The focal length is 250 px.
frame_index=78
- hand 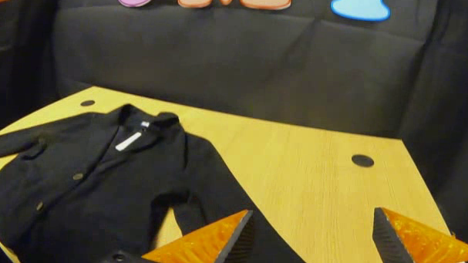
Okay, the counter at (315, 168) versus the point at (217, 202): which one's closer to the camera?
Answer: point at (217, 202)
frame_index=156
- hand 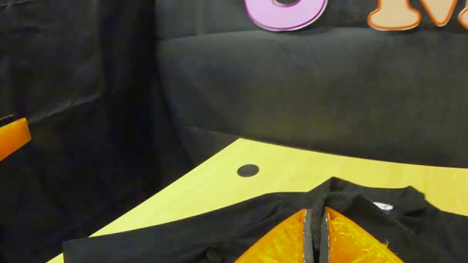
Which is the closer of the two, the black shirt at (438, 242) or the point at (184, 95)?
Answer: black shirt at (438, 242)
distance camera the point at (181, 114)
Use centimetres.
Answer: 107.3
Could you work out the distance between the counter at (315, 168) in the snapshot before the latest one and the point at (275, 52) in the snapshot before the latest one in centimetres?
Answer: 39.0
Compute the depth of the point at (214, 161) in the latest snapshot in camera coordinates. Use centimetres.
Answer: 71.7
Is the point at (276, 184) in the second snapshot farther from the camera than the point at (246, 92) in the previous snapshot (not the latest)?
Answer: no
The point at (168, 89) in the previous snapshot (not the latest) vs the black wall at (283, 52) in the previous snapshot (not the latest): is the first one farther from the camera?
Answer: yes
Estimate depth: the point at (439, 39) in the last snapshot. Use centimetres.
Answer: 37.5
